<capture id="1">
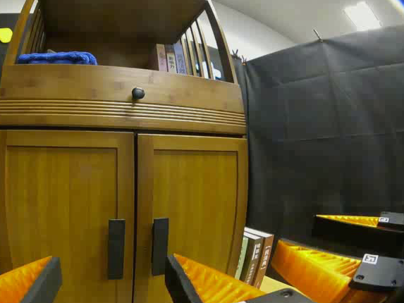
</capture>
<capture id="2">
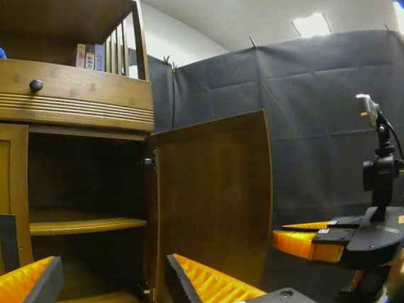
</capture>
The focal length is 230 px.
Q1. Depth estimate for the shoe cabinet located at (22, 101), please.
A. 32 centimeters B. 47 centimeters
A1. A. 32 centimeters

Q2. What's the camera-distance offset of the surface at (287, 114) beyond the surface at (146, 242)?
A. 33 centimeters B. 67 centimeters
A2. B. 67 centimeters

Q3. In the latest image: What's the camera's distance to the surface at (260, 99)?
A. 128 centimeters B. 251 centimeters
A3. A. 128 centimeters

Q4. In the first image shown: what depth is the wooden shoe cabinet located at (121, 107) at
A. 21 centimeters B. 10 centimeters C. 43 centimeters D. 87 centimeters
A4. C. 43 centimeters

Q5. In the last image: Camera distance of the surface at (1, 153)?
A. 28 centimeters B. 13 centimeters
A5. A. 28 centimeters

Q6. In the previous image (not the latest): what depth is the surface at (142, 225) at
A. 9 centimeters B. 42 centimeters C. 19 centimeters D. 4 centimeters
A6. B. 42 centimeters

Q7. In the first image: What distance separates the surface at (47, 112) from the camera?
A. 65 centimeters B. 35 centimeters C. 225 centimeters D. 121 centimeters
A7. B. 35 centimeters

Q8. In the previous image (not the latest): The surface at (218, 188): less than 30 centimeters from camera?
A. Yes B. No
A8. B. No

